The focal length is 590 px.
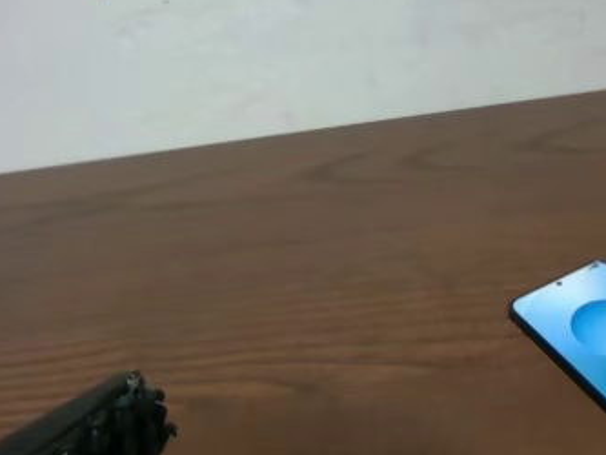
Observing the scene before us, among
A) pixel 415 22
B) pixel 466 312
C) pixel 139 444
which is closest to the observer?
pixel 139 444

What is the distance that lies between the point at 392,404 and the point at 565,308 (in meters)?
0.114

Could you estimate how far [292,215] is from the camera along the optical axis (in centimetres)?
48.3

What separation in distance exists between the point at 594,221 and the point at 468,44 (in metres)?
0.250

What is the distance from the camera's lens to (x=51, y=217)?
557 millimetres

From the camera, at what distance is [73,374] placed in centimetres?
37.8

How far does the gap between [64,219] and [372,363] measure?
0.338 meters

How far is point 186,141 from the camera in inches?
25.00

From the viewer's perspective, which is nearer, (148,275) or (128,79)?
(148,275)

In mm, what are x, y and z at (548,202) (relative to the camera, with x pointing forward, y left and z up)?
(426, -186, 18)

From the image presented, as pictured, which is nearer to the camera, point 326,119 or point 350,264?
point 350,264

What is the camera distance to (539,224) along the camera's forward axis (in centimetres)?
40.6

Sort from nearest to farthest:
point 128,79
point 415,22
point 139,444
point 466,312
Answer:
point 139,444 < point 466,312 < point 415,22 < point 128,79

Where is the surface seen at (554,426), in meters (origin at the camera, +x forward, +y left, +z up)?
(0.270, -0.120, -0.096)

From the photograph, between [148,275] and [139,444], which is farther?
[148,275]

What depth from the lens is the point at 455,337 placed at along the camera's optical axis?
33.3cm

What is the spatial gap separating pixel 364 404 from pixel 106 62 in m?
0.438

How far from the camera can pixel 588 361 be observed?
288mm

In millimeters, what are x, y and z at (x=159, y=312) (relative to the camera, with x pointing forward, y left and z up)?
(411, 91, -55)

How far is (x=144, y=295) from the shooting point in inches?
16.94

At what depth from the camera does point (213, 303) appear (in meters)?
0.408

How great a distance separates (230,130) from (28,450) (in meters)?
0.567

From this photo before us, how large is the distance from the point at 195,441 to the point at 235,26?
393 millimetres
